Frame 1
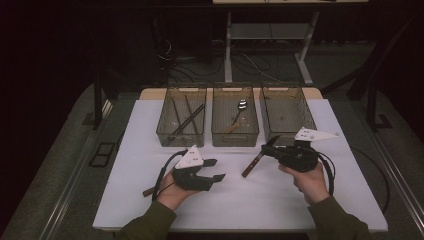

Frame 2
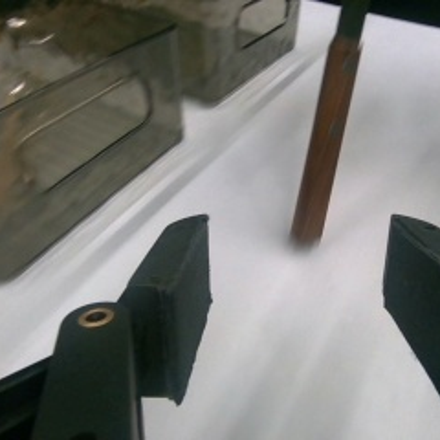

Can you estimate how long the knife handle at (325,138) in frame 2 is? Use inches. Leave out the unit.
4.1
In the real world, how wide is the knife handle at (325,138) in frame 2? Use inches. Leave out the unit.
0.6
